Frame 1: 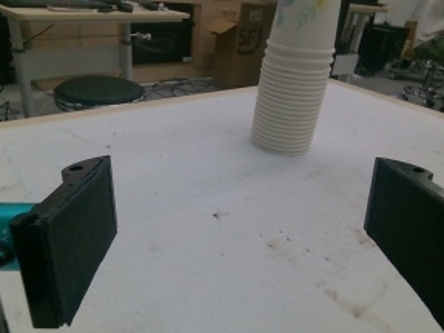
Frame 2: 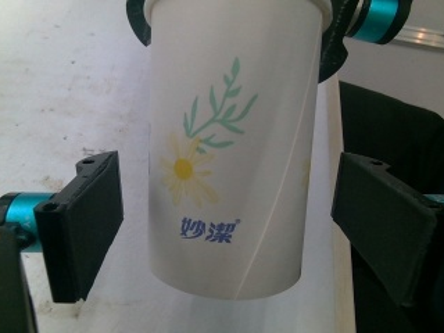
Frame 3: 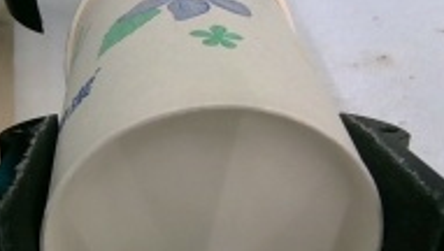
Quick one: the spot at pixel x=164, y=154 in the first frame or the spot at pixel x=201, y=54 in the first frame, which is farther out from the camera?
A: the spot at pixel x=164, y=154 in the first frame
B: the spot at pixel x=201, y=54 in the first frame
B
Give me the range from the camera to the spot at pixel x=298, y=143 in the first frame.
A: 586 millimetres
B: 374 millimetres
B
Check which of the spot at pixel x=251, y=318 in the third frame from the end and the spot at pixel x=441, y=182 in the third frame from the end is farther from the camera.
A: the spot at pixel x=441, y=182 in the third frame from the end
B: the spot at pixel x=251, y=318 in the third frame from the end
A
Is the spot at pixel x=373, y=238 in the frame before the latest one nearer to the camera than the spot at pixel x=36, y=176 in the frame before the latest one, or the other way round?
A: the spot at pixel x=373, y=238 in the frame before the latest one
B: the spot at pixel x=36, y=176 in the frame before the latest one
A
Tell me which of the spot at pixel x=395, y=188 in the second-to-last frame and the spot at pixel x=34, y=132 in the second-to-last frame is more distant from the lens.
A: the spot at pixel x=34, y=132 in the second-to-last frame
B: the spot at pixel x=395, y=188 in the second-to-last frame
A
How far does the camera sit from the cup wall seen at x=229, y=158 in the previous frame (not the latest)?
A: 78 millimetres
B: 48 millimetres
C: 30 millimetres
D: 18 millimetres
A
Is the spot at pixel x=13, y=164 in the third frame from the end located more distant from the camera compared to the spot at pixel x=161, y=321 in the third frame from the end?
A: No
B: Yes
B
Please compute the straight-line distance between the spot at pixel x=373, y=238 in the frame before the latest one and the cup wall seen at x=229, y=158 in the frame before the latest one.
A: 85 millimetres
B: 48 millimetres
B
